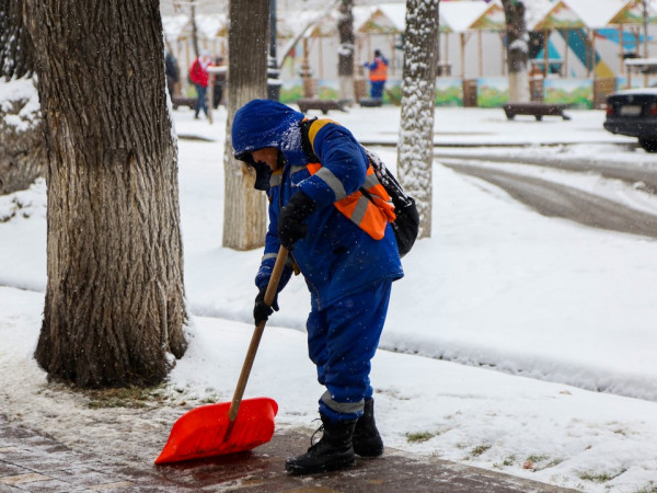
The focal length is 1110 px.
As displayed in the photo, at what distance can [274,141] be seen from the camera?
15.0ft

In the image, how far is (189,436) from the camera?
460cm

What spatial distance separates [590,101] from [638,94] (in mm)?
12426

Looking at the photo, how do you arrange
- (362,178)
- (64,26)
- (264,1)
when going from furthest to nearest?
(264,1), (64,26), (362,178)

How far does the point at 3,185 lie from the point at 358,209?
25.3ft

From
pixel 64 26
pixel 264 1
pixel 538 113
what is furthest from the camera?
pixel 538 113

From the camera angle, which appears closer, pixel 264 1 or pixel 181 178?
pixel 264 1

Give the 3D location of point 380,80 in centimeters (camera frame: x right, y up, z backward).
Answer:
(155, 495, -3335)

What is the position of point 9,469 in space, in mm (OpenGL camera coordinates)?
(-1287, -899, -4456)

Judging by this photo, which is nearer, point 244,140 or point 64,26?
point 244,140

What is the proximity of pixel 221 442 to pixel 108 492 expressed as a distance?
2.09 ft

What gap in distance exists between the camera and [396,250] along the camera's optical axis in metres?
4.63

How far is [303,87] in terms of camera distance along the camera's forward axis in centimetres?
3627

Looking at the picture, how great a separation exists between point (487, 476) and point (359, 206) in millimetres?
1179

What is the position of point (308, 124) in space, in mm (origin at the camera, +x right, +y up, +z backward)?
(-83, 500, -4566)

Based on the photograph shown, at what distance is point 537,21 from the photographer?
31369 mm

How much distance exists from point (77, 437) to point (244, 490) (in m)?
1.10

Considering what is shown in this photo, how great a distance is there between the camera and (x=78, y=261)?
5.88m

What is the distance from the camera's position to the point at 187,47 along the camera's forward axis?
37861mm

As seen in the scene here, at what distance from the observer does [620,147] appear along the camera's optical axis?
19.0m

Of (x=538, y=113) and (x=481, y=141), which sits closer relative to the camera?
(x=481, y=141)

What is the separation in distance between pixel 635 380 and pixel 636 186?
7788 mm

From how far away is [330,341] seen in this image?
4526 millimetres
